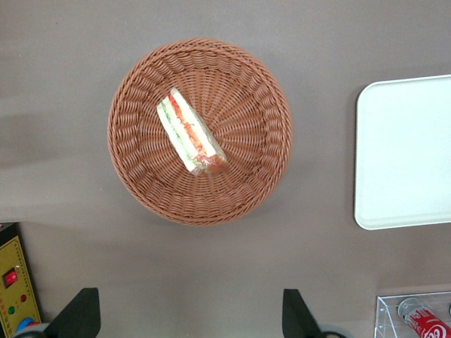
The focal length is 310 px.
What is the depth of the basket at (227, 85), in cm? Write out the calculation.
Real span ≈ 29.1 cm
Edge pixels: (199, 38), (199, 225)
Apparent span = 225 - 38 = 187 px
Depth = focal length * real span / apparent span = 310 * 29.1 / 187 = 48.2 cm
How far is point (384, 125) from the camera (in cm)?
53.9
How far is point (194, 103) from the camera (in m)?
0.512
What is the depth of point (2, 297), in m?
0.528
